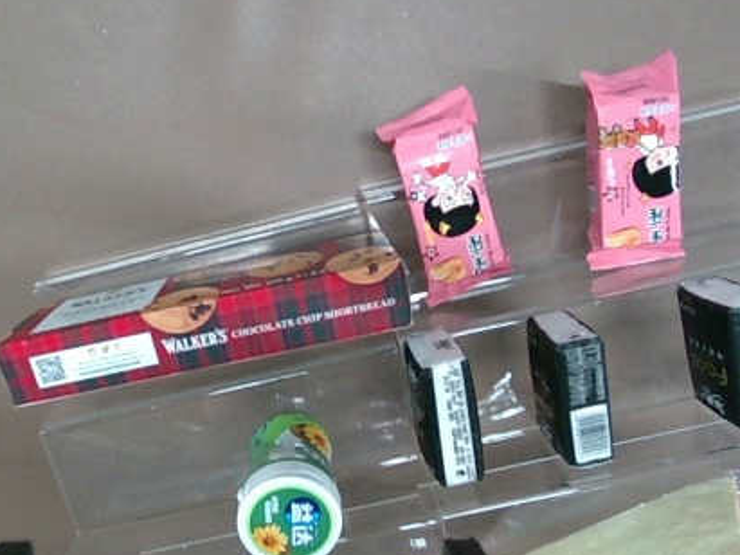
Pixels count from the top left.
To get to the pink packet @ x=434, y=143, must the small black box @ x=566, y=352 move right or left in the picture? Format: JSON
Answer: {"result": "left"}
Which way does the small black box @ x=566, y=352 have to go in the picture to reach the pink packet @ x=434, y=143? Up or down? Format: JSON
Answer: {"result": "up"}
